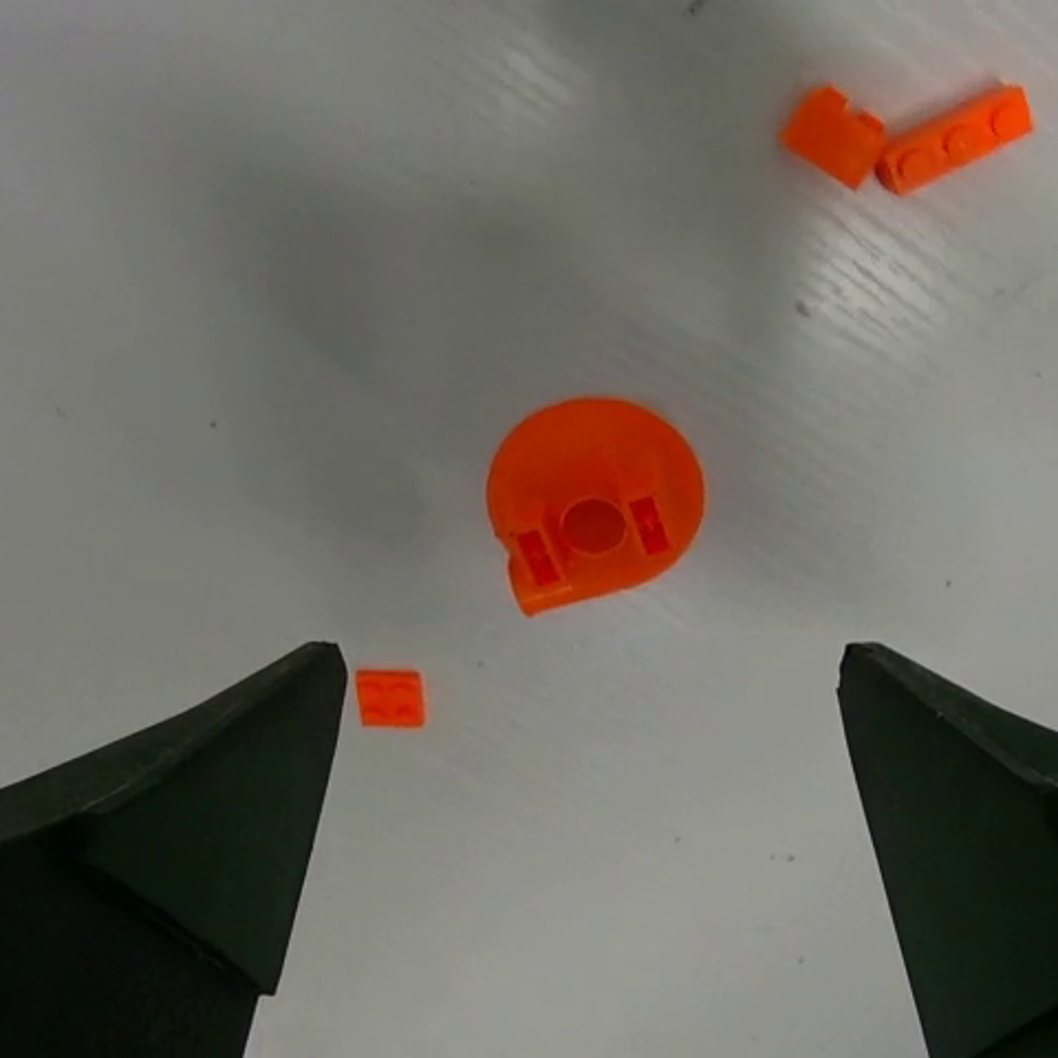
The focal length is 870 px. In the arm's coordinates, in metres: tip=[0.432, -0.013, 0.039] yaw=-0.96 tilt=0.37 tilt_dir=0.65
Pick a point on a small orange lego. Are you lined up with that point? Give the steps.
Small orange lego: pixel (832, 137)
Where the gripper would land: (592, 553)
Gap right in the image ≈ 0.043 m
Gap up in the image ≈ 0.080 m
Image right, in the arm's axes = (cos(yaw), sin(yaw)) = (cos(-0.96), sin(-0.96)) = (0.574, -0.819)
Image up, in the arm's axes = (-sin(yaw), cos(yaw)) = (0.819, 0.574)
Move = gap right × image right + gap up × image up = 0.043 × (0.574, -0.819) + 0.080 × (0.819, 0.574) = (0.090, 0.011) m
Goal = tip + move = (0.432, -0.013) + (0.090, 0.011) = (0.522, -0.002) m
Distance to move = √(0.090² + 0.011²) = 0.091 m
Lined up (within 0.02 m)? 0.091 ≥ 0.02, so no
